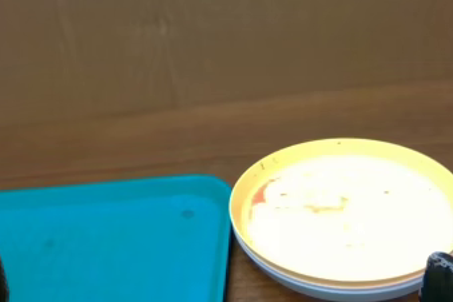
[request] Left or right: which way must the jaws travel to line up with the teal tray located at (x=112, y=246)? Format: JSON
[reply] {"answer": "left"}
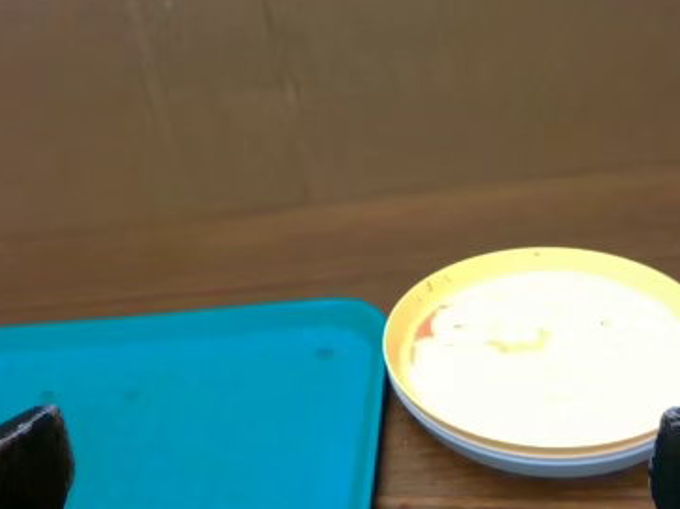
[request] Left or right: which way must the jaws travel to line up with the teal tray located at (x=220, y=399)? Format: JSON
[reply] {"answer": "left"}
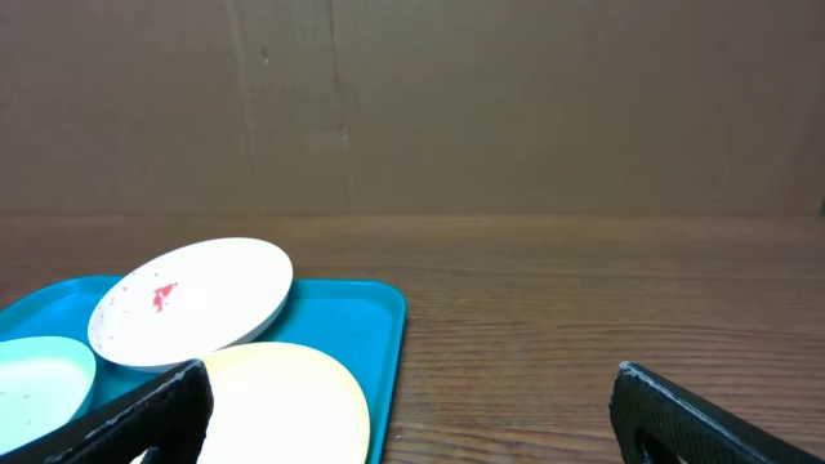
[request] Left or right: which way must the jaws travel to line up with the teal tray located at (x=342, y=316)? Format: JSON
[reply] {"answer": "left"}
